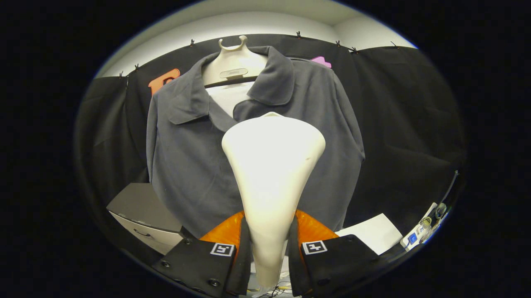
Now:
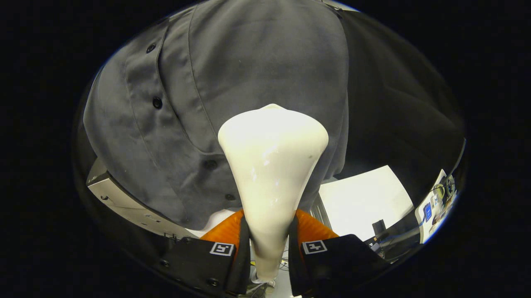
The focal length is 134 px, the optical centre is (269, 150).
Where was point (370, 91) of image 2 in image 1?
[375, 157]
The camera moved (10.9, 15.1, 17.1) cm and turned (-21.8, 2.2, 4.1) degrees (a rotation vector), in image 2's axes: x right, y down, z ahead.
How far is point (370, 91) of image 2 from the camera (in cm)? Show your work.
Match in image 1: (375, 157)
Lens distortion: too large to triangulate
Estimated depth: about 60.8 cm
